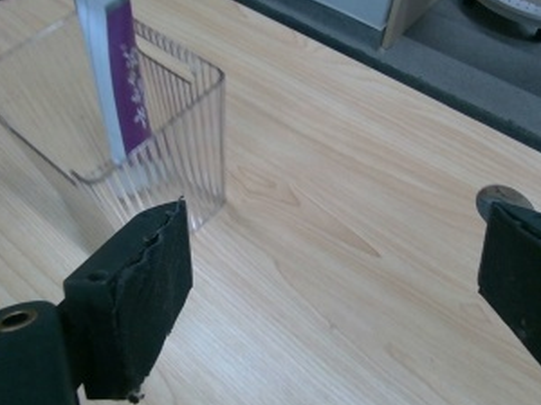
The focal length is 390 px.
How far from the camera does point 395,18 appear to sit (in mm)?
1327

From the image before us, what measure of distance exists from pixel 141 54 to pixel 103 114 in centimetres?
4.6

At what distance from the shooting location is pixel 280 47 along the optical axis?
418mm

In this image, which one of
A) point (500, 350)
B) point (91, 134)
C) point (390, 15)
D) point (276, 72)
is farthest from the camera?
point (390, 15)

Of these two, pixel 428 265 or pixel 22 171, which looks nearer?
pixel 428 265

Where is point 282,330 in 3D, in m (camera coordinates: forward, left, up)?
(0.248, -0.008, -0.081)

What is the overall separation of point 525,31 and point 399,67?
64.7cm

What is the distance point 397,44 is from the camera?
1.43 metres

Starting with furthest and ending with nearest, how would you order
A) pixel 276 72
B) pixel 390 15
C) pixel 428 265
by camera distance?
pixel 390 15 → pixel 276 72 → pixel 428 265

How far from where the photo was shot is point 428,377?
23.2cm

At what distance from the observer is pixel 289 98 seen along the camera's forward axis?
1.221 ft

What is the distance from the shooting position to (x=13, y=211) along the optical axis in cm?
29.4

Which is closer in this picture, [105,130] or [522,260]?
[522,260]

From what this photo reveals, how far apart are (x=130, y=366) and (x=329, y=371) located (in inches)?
7.47

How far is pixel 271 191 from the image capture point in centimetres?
30.9

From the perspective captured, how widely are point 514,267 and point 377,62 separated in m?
1.43

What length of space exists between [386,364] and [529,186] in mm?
206

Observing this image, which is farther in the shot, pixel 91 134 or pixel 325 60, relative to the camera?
pixel 325 60

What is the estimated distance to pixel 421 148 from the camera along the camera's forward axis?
339mm

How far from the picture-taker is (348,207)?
0.30 m

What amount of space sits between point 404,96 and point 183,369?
310 millimetres

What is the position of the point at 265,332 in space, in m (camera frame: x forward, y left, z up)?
(0.247, 0.002, -0.082)

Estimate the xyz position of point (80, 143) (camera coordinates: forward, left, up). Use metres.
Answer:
(0.294, 0.137, 0.043)
